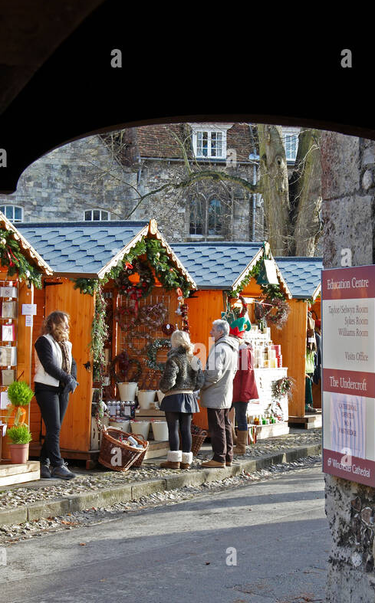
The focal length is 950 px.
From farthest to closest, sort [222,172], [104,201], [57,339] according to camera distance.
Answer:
[104,201] > [222,172] > [57,339]

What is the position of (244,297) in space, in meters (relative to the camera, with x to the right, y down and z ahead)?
(1.08, -0.07, 18.08)

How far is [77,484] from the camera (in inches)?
470

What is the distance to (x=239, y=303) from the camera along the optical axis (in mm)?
16927

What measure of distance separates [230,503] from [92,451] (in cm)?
270

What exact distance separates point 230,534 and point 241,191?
27338 mm

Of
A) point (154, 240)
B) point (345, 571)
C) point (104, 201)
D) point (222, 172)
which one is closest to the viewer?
point (345, 571)

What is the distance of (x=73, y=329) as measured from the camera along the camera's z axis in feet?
44.5

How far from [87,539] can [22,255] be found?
4330 millimetres

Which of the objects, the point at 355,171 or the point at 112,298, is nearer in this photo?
the point at 355,171

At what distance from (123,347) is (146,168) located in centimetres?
1911

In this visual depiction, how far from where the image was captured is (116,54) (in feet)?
9.51

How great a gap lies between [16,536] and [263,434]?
895 centimetres

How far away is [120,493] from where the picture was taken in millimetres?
11667

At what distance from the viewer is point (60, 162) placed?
34.6 meters

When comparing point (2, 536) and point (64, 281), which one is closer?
point (2, 536)

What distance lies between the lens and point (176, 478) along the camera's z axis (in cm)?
1281

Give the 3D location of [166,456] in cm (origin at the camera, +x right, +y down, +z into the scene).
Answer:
(-35, 246, 1498)

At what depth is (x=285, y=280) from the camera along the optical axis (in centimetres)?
2047

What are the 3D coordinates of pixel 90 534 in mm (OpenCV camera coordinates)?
(-1019, 2425, 9761)

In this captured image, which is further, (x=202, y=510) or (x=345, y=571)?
(x=202, y=510)

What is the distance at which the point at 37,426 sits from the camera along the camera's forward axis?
13609 millimetres

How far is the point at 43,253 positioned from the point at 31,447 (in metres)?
2.81
